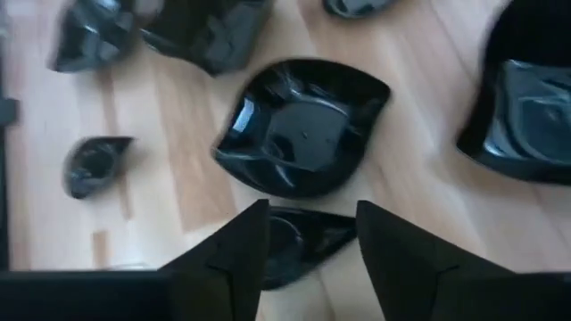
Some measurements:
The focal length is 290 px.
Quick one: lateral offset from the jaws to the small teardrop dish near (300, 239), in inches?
left by 0.1 in
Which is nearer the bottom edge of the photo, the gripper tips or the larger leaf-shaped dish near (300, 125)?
the gripper tips
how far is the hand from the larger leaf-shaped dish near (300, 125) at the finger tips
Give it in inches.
roughly 2.9 in
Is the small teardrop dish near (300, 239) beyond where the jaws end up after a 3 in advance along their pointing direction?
no
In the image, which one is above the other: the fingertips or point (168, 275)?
the fingertips
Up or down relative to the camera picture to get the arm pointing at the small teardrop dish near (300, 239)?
down
